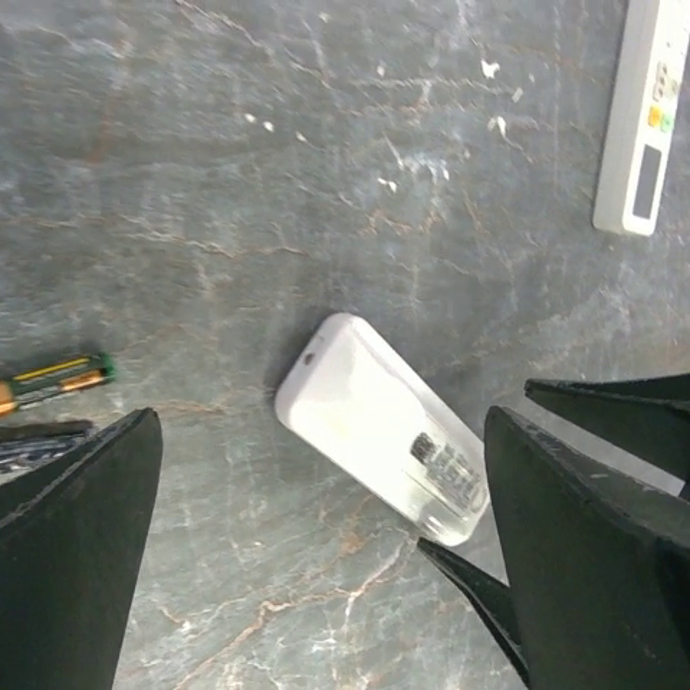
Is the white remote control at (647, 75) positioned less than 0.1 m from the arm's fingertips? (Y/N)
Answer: N
